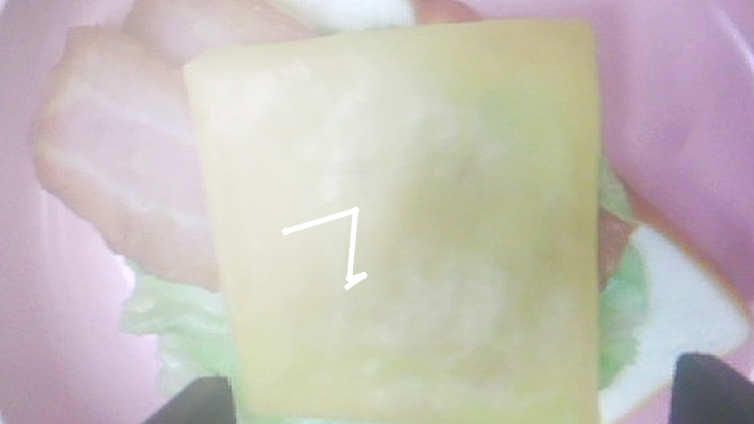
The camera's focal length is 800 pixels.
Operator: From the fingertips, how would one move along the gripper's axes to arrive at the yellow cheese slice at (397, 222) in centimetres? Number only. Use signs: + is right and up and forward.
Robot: (-0.7, 1.4, 4.6)
